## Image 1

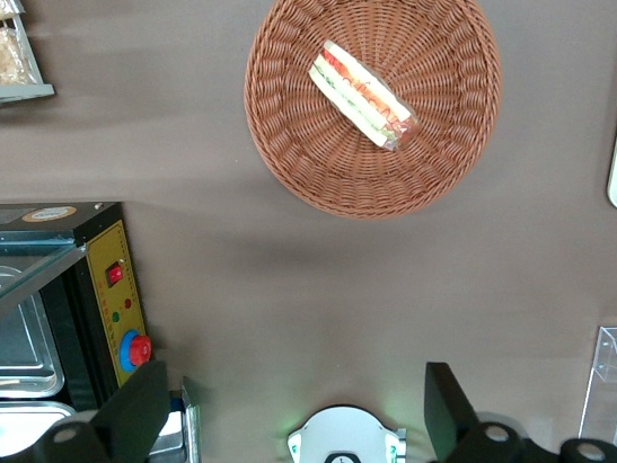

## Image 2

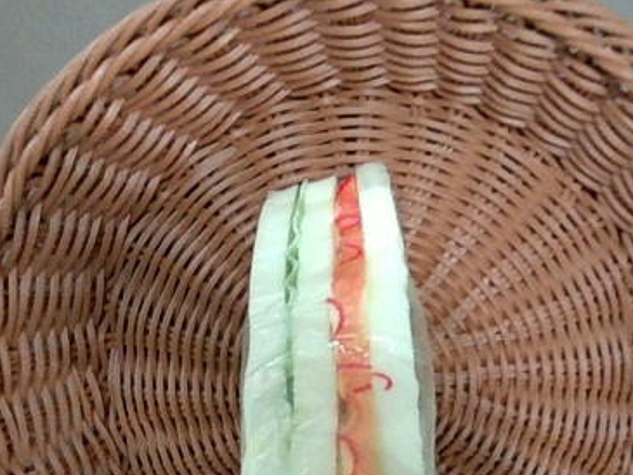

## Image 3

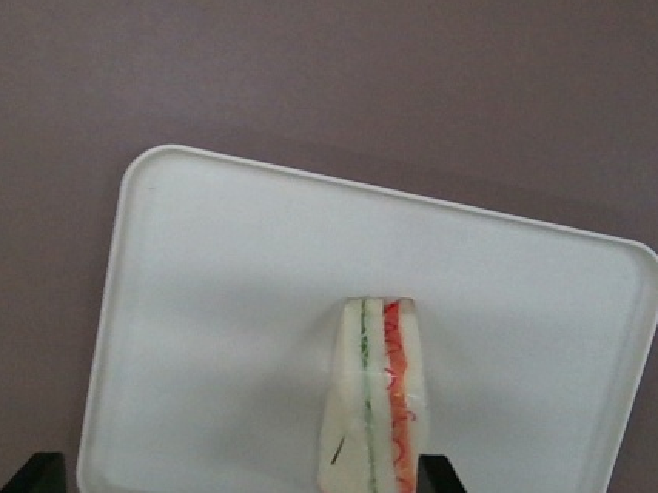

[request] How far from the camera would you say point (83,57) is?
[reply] About 0.379 metres.
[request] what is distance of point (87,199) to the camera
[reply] It's 0.389 metres away.
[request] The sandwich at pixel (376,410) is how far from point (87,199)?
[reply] 0.232 metres or so.
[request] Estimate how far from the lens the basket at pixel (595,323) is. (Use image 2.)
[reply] Approximately 0.248 metres.
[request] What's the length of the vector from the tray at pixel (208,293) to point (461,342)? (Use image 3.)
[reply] ~0.180 metres
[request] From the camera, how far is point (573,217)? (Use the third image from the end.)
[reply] 0.582 metres from the camera.
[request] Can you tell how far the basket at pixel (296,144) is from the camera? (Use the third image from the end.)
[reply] The depth is 0.564 metres.
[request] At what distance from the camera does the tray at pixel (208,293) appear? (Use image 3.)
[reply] It's roughly 0.403 metres from the lens.
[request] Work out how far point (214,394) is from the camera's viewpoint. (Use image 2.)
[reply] Maybe 0.273 metres.
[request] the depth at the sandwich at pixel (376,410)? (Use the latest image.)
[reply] 0.357 metres from the camera.
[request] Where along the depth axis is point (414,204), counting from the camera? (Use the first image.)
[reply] It's about 0.537 metres away.
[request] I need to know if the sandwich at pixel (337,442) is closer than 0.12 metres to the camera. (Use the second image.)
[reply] no
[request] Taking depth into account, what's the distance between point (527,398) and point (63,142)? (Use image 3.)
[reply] It's about 0.366 metres.
